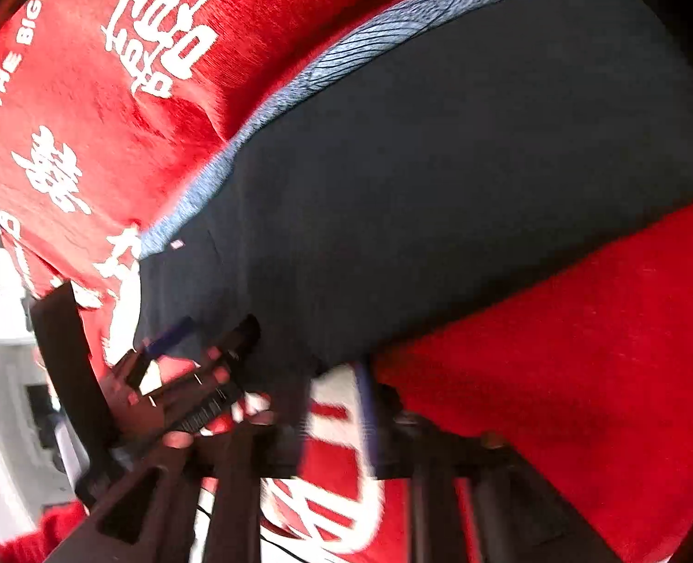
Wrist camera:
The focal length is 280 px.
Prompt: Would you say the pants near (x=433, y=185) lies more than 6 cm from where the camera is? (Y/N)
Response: Y.

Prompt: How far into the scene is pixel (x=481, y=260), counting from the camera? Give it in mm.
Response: 110 mm.

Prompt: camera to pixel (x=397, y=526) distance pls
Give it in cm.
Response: 13.2 cm.

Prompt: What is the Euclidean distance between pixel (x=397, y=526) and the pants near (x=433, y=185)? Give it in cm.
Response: 20.1 cm.

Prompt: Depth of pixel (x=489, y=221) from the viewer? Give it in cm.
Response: 10.7 cm.

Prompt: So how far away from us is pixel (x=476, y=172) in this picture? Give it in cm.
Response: 11.0 cm.

